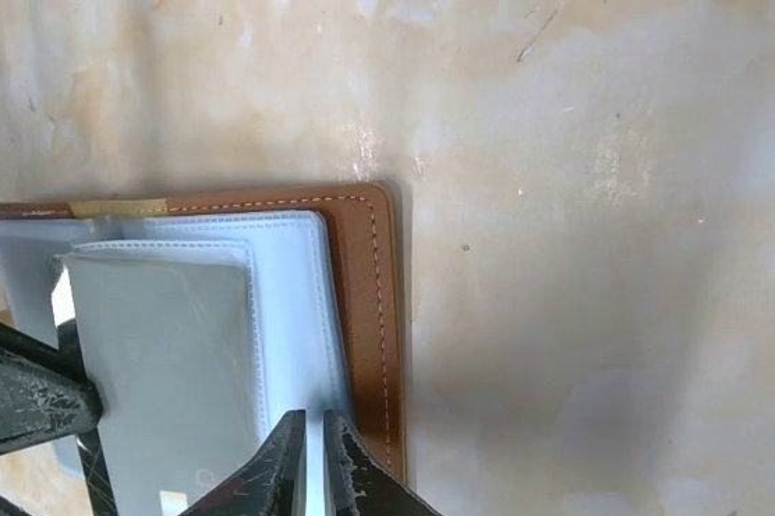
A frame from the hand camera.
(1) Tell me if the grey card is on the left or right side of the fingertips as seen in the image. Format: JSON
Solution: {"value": "left"}
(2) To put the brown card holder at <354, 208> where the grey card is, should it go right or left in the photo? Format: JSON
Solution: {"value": "left"}
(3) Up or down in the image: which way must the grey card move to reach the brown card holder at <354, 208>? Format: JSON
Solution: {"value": "up"}
